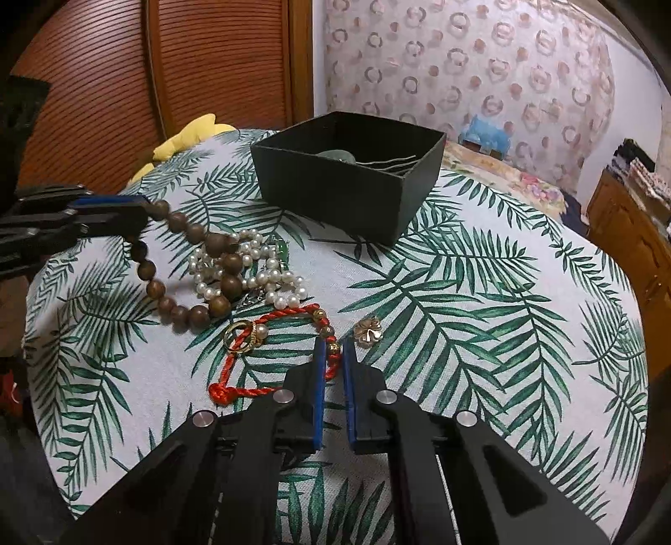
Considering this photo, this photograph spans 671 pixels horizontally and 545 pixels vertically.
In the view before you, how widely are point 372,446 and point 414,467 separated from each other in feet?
0.063

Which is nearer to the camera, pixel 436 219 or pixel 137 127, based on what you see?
pixel 436 219

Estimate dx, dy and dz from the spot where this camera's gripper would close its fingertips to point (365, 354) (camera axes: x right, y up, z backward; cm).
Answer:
(1.5, 0.0, -0.1)

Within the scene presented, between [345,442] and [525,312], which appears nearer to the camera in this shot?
[345,442]

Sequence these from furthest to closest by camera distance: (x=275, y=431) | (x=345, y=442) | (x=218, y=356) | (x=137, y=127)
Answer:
(x=137, y=127) > (x=218, y=356) > (x=345, y=442) > (x=275, y=431)

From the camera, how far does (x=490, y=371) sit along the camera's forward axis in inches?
4.63

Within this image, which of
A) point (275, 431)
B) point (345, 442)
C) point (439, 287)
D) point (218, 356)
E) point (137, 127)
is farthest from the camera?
point (137, 127)

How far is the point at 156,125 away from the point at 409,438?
43.40 inches

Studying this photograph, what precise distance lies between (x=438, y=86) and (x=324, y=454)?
84.17 inches

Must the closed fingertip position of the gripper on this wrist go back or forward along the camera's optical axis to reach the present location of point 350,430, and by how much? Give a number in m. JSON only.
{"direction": "back", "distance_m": 0.059}

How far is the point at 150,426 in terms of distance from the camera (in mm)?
99

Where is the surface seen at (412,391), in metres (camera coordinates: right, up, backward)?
(0.039, -0.053, -0.115)

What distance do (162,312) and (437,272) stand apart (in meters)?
0.185

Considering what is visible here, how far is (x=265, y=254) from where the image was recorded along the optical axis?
17.4cm

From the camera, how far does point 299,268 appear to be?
169 millimetres

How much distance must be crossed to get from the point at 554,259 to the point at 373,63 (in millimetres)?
2152

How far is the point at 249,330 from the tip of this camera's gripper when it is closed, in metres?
0.050

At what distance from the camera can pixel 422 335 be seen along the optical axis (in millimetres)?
135

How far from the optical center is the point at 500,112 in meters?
1.266

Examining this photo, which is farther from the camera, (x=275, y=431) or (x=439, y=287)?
(x=439, y=287)

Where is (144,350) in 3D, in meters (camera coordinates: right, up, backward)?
(-0.121, -0.043, -0.128)

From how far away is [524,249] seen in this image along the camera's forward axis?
0.180 meters

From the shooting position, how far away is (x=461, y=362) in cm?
12.3

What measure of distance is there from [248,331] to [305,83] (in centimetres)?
240.8

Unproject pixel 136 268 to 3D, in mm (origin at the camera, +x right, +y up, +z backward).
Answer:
(-171, 13, -175)

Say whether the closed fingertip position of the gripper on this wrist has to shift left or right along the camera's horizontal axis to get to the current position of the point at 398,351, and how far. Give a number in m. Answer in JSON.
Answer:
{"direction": "right", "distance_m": 0.033}

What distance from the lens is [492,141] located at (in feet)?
4.518
